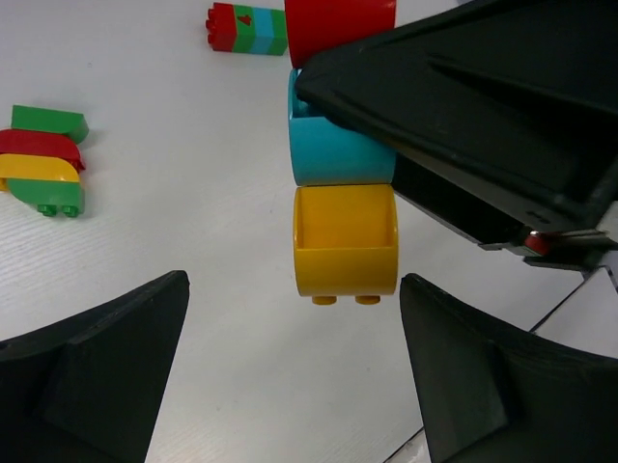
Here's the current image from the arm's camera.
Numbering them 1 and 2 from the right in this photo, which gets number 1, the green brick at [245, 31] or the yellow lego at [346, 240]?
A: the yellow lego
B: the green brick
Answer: A: the yellow lego
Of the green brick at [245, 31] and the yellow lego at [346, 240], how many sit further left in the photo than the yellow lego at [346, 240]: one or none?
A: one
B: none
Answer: A: one
